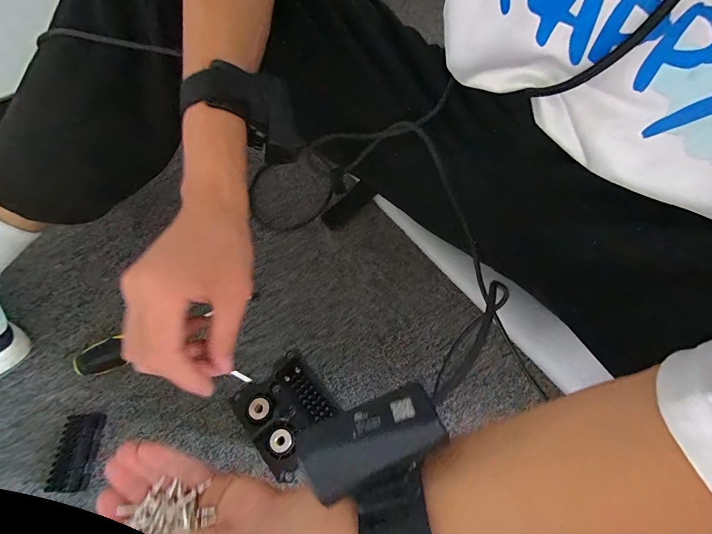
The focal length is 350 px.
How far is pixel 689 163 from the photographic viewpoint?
6.55 inches

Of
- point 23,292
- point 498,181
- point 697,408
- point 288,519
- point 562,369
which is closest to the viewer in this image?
point 697,408

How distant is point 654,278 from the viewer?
20.7 centimetres

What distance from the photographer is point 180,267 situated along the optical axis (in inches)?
8.72

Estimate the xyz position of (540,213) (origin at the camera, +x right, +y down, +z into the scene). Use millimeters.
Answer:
(144, -42, 274)

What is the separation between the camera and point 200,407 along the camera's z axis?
384mm

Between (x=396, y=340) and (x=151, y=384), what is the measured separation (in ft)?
0.907

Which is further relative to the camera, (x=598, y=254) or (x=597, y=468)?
(x=598, y=254)

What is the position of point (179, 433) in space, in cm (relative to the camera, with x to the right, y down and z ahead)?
(-18.7, 17.6, 37.1)

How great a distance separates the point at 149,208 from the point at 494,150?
0.451 meters

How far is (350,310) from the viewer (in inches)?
16.60

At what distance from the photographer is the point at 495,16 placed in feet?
0.647

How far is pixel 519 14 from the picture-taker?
7.14 inches

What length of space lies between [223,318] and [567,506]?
8.26 inches

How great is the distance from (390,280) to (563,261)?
20.9 centimetres

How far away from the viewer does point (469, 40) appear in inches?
8.85

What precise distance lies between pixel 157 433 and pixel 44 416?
13.2cm

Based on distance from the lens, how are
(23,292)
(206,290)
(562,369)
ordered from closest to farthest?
(206,290)
(562,369)
(23,292)

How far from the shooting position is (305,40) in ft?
1.029

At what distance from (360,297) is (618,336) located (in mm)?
261

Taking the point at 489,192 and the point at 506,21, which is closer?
the point at 506,21

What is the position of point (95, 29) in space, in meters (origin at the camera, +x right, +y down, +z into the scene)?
(-0.242, -0.220, 0.326)

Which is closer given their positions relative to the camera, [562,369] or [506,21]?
[506,21]
